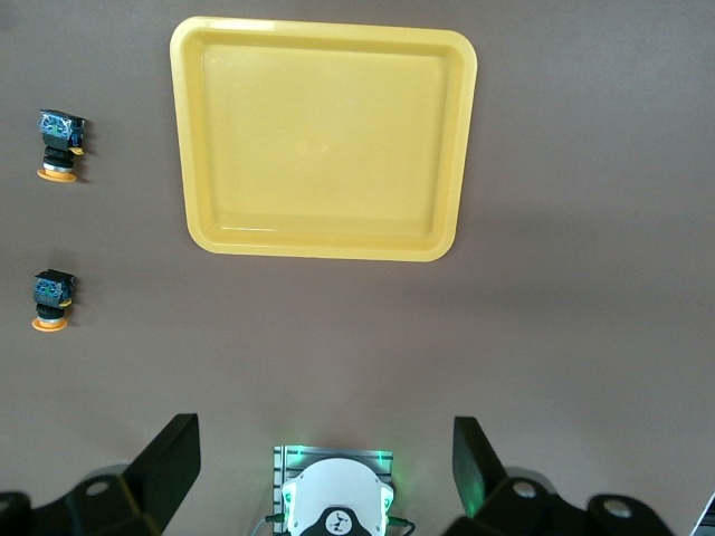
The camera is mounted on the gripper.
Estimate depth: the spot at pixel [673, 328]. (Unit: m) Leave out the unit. 0.629
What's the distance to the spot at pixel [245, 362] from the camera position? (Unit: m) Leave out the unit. 0.643
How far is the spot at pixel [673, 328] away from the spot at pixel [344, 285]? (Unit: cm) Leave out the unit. 48.6
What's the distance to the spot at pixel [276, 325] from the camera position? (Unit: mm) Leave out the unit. 620
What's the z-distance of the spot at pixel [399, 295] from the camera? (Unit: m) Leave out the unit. 0.604
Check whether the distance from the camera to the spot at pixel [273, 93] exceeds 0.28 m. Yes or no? yes
